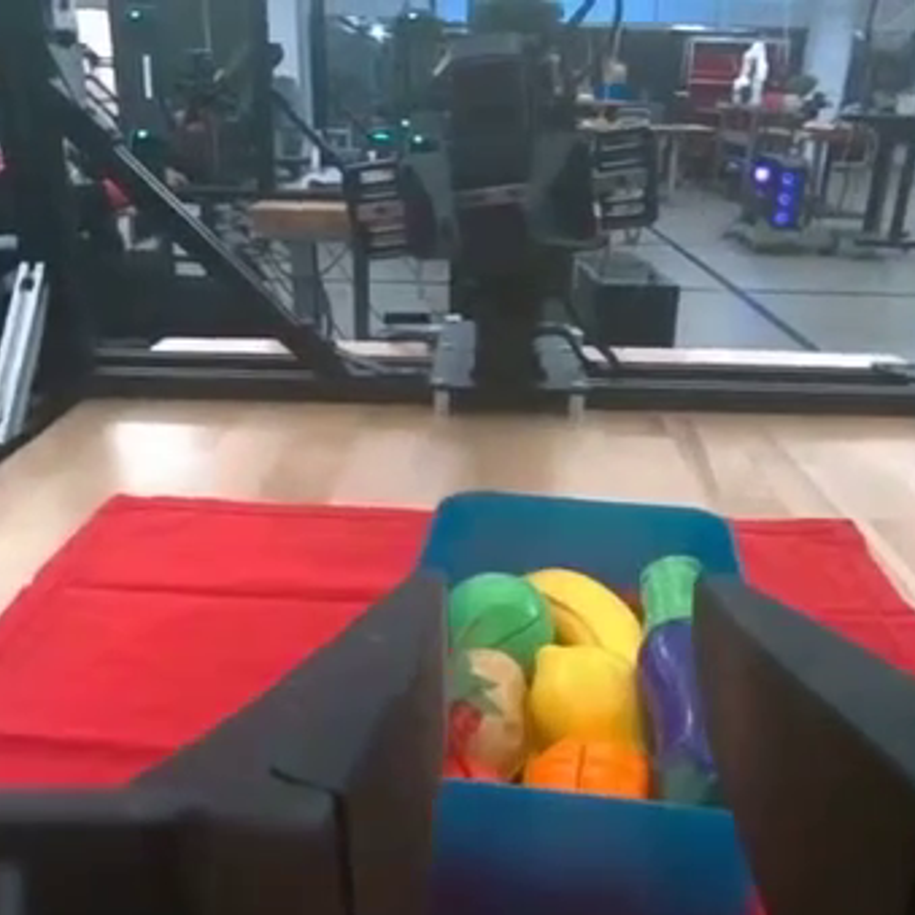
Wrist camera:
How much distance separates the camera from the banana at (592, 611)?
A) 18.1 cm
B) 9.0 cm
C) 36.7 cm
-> C
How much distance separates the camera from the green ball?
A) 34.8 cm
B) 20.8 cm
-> A
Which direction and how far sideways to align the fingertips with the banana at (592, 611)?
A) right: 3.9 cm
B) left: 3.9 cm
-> A
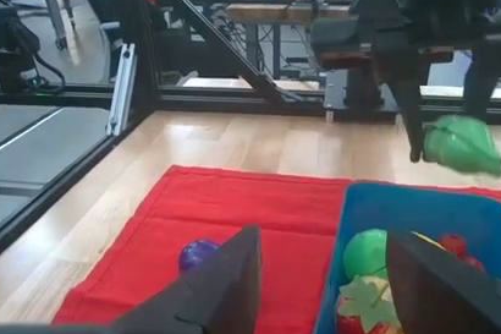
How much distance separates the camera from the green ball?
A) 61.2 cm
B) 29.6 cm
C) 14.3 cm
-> B
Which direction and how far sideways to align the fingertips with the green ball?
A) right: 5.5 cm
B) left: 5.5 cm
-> A
